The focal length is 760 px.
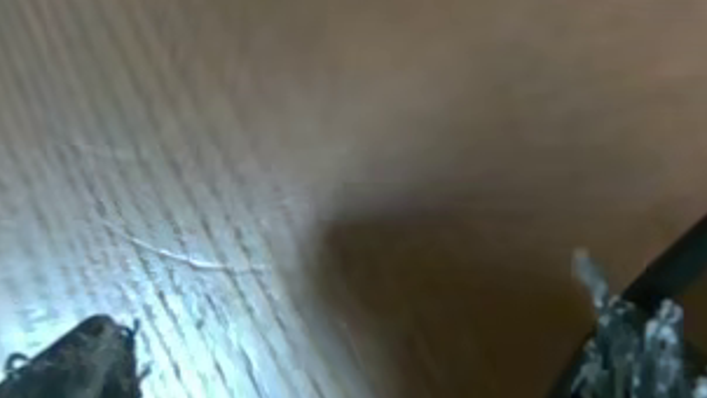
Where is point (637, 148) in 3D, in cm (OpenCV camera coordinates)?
(4.7, -0.8, 12.5)

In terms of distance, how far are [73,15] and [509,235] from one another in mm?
89

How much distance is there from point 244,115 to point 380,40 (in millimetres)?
28

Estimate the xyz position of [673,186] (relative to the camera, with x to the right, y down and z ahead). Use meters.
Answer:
(0.052, -0.002, 0.124)

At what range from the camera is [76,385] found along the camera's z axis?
0.259ft

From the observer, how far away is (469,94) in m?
0.129

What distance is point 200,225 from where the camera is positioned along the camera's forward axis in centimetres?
13.6

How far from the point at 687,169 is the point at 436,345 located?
0.050 metres

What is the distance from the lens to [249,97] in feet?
0.441

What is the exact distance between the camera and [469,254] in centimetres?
12.9

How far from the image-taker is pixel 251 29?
134 mm

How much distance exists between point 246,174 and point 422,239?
3.3 cm

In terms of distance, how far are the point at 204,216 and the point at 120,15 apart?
0.041m

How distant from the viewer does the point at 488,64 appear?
0.420ft

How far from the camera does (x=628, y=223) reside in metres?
0.125

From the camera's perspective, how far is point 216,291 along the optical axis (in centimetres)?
13.6

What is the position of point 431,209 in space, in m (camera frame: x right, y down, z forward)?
(0.013, 0.001, 0.130)

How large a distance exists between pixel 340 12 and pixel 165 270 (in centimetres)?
5.5
